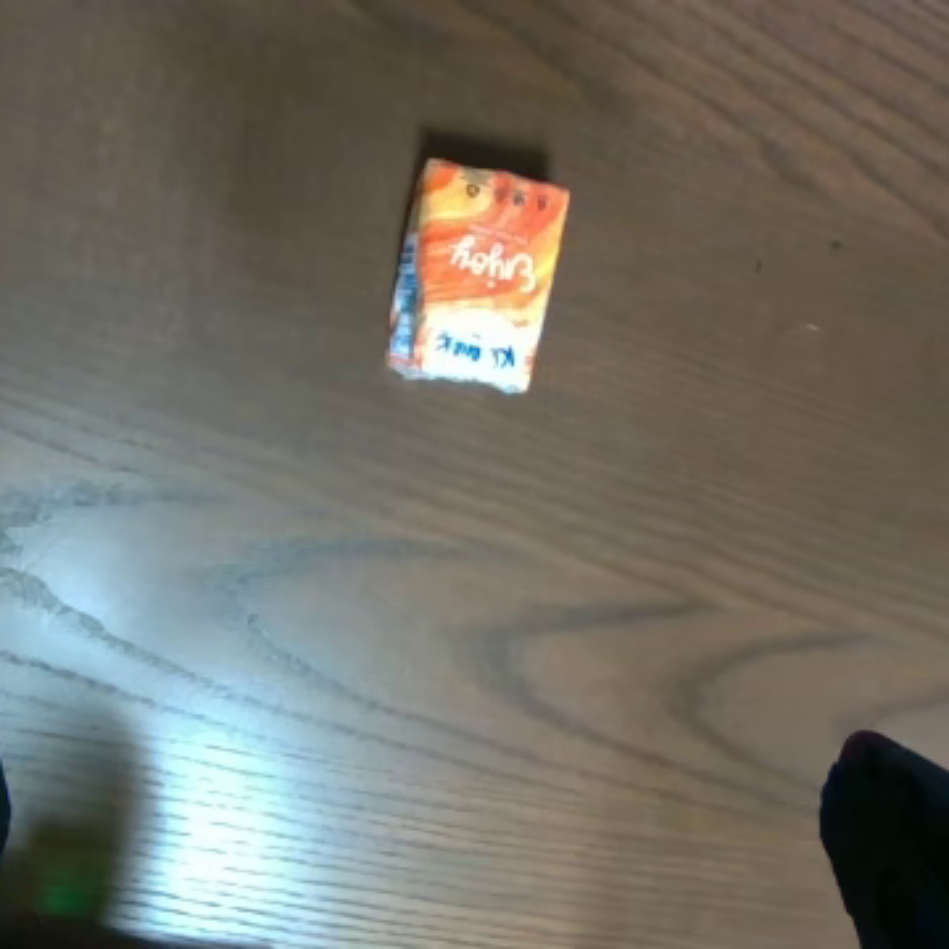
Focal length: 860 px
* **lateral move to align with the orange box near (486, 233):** Right by 2.6 centimeters.
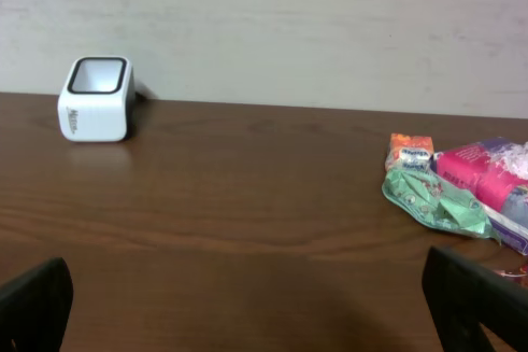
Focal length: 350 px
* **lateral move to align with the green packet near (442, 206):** Right by 19.4 centimeters.
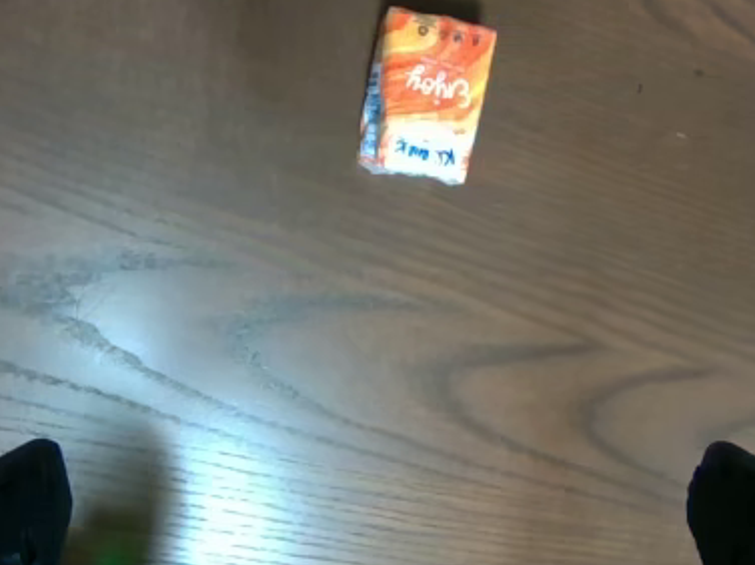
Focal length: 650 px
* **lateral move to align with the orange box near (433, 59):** Right by 2.6 centimeters.
